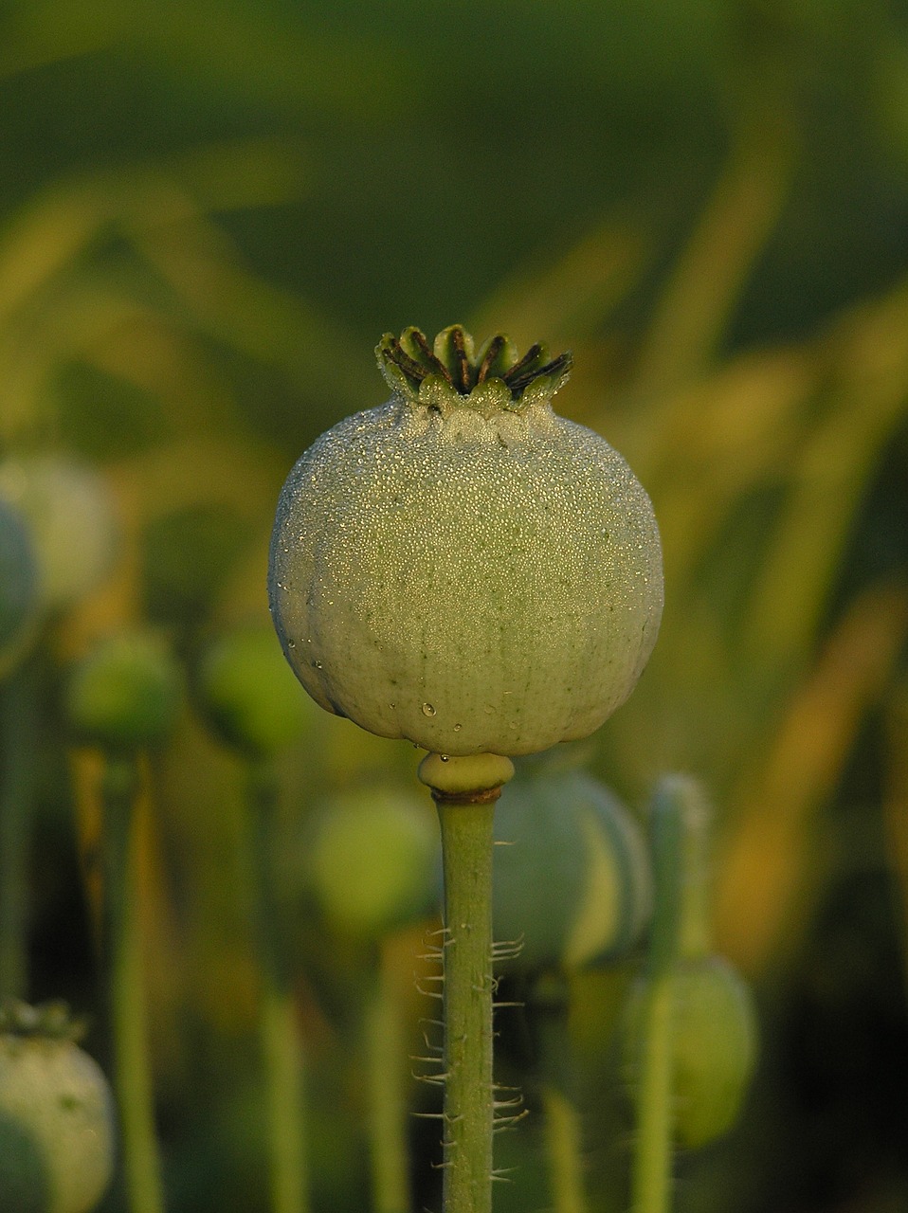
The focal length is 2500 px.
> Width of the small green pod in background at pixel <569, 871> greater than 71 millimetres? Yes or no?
no
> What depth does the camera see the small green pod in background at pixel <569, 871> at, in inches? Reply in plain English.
In this image, the depth of the small green pod in background at pixel <569, 871> is roughly 17.2 inches.
